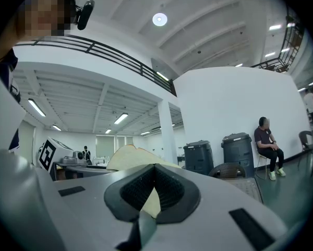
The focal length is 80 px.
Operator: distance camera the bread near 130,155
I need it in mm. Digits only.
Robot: 146
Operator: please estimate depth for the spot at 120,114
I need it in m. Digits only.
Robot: 3.232
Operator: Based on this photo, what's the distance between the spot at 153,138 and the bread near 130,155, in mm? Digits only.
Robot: 5313
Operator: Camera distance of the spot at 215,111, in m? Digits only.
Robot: 2.009
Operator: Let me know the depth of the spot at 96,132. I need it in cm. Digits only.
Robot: 470.2
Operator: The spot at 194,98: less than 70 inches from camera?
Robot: No
